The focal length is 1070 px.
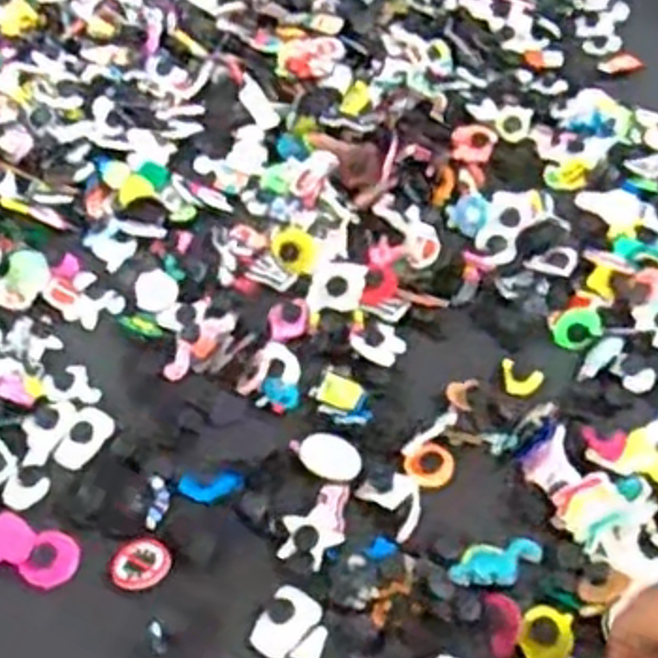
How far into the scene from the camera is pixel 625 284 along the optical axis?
56.3 centimetres

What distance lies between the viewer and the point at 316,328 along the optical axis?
1.850ft

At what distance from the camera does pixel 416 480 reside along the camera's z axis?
50.0 cm

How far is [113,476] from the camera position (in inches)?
20.06

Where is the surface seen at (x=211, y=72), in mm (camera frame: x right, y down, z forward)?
(-77, -167, 687)

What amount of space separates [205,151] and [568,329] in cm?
25.3

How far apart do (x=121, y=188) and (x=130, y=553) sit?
0.761ft

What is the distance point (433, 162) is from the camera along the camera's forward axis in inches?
25.02

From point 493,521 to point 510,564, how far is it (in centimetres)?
3.0

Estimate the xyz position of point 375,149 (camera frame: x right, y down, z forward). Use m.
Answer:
(0.028, -0.108, 0.635)

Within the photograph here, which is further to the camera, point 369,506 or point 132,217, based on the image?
point 132,217

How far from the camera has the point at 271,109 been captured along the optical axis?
26.24 inches

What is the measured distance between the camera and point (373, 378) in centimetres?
53.7

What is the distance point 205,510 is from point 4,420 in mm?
116

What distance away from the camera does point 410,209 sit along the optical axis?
61.3cm

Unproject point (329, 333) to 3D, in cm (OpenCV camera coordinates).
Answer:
(0.0, 0.2, 55.6)

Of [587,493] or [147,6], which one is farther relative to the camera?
[147,6]

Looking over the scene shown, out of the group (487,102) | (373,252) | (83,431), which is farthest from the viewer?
(487,102)

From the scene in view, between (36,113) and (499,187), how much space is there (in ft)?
0.96

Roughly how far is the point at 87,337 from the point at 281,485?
0.479ft

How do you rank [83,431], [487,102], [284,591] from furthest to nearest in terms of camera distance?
[487,102], [83,431], [284,591]

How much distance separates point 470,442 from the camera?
515mm

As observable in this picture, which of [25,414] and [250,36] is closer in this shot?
[25,414]
